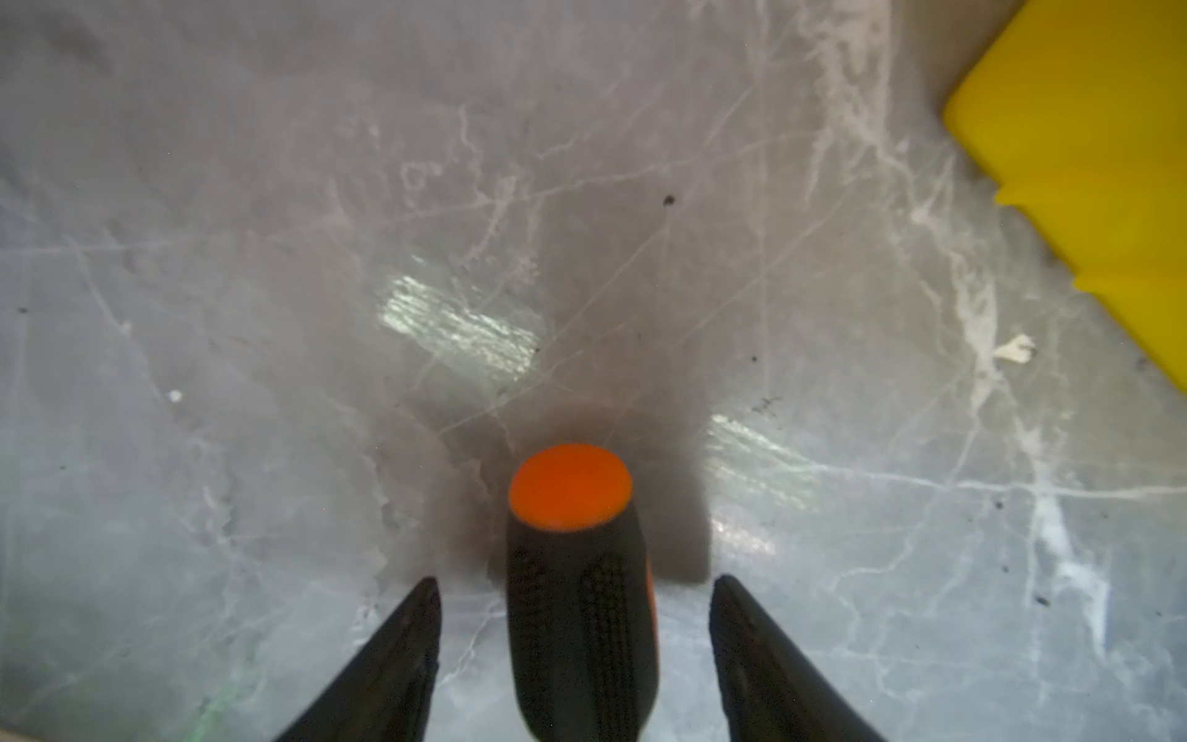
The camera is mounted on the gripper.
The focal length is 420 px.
Were the yellow bin @ x=1065, y=112 exchanged with an item placed at the very middle of the picture, in which direction, left or right, would the yellow bin @ x=1065, y=112 be carried? Left.
Moving sideways, through which edge could the yellow bin @ x=1065, y=112 leave the frame after the shorter trip: left or right? Right.
